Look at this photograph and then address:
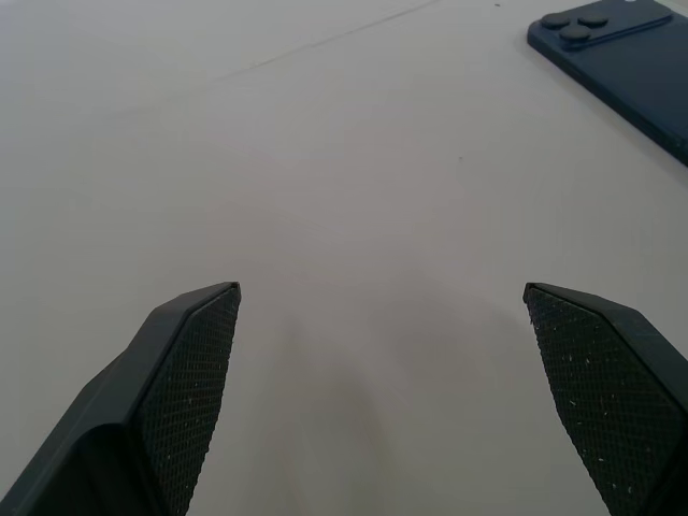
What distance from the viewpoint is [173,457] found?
0.06 metres

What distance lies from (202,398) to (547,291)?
2.93 inches

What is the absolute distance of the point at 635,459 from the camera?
0.06 meters

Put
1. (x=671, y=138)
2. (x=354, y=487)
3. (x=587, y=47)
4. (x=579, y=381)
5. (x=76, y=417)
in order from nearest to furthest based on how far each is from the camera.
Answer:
(x=76, y=417)
(x=579, y=381)
(x=354, y=487)
(x=671, y=138)
(x=587, y=47)

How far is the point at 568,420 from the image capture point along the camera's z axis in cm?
8.2

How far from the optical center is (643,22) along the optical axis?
0.23m

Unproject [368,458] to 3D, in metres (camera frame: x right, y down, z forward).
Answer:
(0.006, 0.050, 0.108)

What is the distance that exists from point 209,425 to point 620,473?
0.07 m

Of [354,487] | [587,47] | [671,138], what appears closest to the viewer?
[354,487]

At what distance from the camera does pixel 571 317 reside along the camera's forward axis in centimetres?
8.2

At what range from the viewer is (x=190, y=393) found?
0.07 meters

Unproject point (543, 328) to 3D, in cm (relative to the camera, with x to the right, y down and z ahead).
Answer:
(4.4, 1.5, 9.4)

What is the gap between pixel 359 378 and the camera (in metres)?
0.12

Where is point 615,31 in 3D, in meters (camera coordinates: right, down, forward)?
(0.148, -0.126, 0.229)

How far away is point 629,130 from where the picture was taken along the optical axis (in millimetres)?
191

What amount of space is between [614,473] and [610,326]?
23 millimetres

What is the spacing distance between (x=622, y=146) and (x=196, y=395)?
20.1cm

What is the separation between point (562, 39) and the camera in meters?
0.23

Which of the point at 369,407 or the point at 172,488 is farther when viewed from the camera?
the point at 369,407

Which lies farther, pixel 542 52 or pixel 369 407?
pixel 542 52

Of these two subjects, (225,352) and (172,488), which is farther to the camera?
(225,352)

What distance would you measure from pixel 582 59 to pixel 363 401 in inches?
8.47
